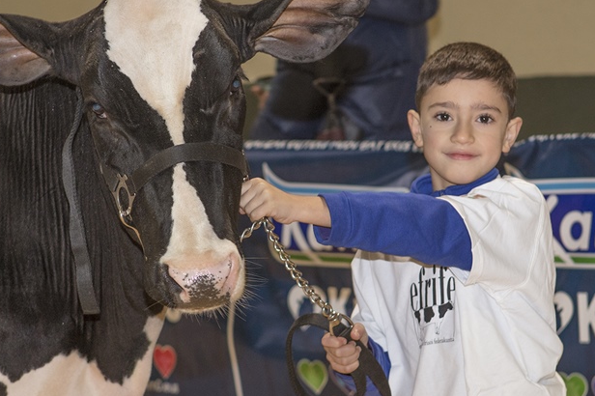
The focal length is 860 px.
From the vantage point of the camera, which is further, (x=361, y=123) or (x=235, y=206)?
(x=361, y=123)

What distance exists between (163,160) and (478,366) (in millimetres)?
946

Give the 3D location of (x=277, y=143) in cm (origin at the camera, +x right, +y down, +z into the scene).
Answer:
(-10, -28, 441)

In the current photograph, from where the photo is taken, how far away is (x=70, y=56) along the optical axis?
2.29 m

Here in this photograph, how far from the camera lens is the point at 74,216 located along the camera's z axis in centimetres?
238

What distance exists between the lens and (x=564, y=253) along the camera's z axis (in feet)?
12.7

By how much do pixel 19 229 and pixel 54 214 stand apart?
11 centimetres

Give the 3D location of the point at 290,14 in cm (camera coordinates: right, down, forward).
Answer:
(-2, -54, 252)

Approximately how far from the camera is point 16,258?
7.69ft

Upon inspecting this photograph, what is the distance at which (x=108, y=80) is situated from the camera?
2089mm

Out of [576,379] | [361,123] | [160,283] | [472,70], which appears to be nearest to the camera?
[160,283]

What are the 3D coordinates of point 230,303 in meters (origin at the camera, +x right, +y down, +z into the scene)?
(-0.16, 0.25, 2.00)

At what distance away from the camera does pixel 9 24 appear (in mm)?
2243

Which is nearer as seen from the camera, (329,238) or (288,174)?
(329,238)

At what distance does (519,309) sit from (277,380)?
7.52 ft

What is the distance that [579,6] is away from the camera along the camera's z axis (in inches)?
319

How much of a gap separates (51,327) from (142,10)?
90 centimetres

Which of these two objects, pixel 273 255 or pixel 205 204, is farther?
pixel 273 255

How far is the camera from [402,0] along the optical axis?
15.4 ft

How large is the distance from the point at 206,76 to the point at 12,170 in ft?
2.31

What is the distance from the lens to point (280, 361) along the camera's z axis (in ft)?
14.2

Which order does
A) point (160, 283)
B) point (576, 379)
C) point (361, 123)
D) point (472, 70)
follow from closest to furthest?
point (160, 283)
point (472, 70)
point (576, 379)
point (361, 123)

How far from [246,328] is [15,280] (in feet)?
7.13
